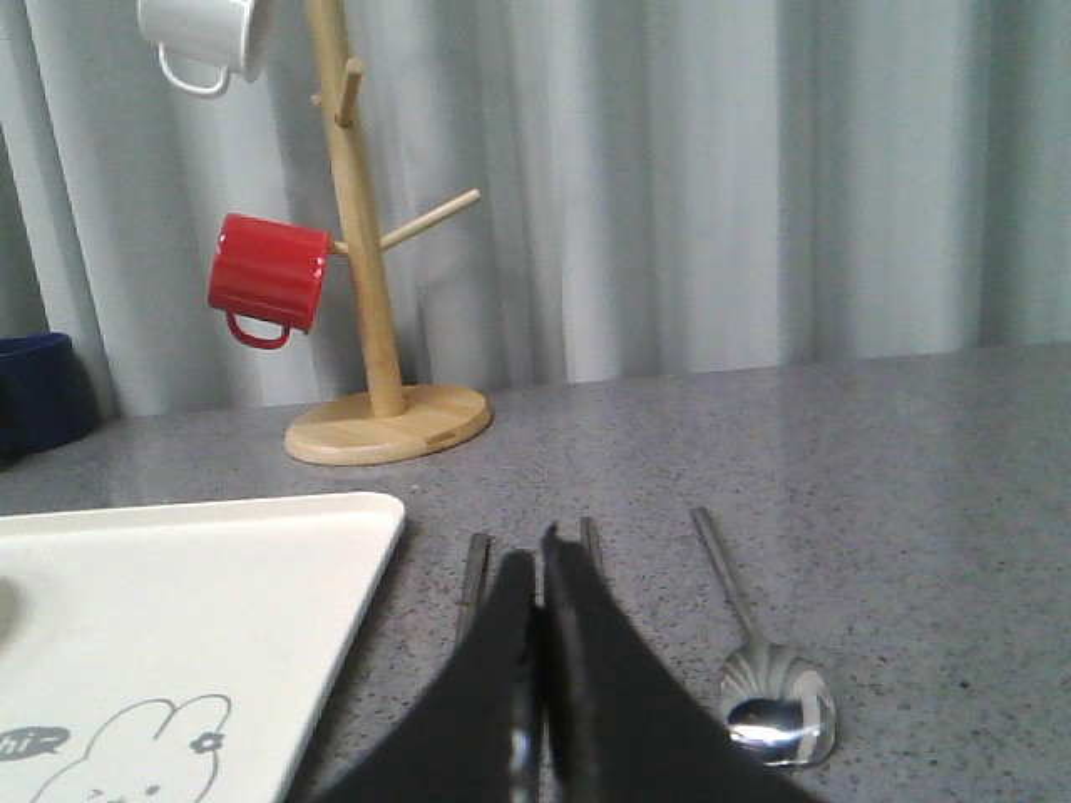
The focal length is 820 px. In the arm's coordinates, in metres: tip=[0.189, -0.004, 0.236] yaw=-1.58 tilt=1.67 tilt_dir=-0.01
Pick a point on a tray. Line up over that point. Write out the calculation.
Tray: at (201, 586)
Going straight down, the gripper lands: below the picture
Error right in the picture ~ -0.180 m
Error up in the picture ~ 0.256 m
Picture right, in the arm's axes = (cos(yaw), sin(yaw)) = (cos(-1.58), sin(-1.58)) = (-0.009, -1.000)
Picture up, in the arm's axes = (-sin(yaw), cos(yaw)) = (1.000, -0.009)
Move = error right * picture right + error up * picture up = -0.180 * (-0.009, -1.000) + 0.256 * (1.000, -0.009) = (0.258, 0.178) m
Goal = tip + move = (0.189, -0.004) + (0.258, 0.178) = (0.447, 0.174) m
Length of the move = sqrt(0.258**2 + 0.178**2) = 0.313 m
Lined up already (within 0.02 m)? 0.313 >= 0.02, so no
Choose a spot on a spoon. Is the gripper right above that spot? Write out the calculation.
Spoon: at (780, 713)
Going straight down, the gripper lands: below the picture
Error right in the picture ~ 0.064 m
Error up in the picture ~ 0.132 m
Picture right, in the arm's axes = (cos(yaw), sin(yaw)) = (cos(-1.58), sin(-1.58)) = (-0.009, -1.000)
Picture up, in the arm's axes = (-sin(yaw), cos(yaw)) = (1.000, -0.009)
Move = error right * picture right + error up * picture up = 0.064 * (-0.009, -1.000) + 0.132 * (1.000, -0.009) = (0.131, -0.065) m
Goal = tip + move = (0.189, -0.004) + (0.131, -0.065) = (0.320, -0.069) m
Length of the move = sqrt(0.131**2 + (-0.065)**2) = 0.146 m
Lined up (within 0.02 m)? 0.146 >= 0.02, so no
